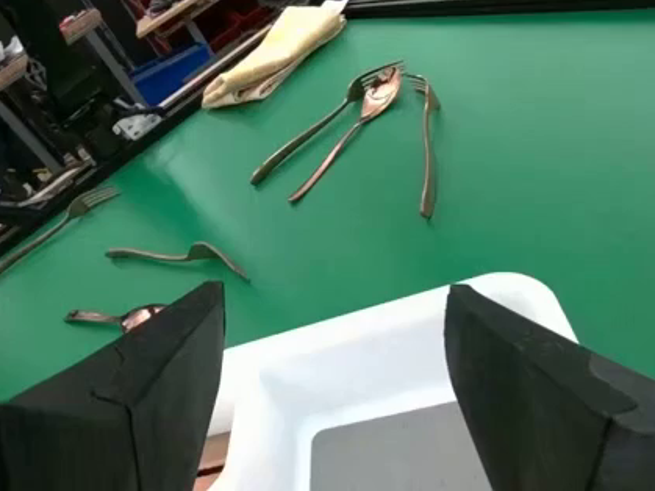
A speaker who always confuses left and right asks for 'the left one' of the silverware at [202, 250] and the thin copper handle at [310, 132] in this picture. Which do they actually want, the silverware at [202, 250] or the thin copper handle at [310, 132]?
The thin copper handle
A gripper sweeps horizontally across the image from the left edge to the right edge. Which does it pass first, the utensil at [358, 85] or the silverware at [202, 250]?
The silverware
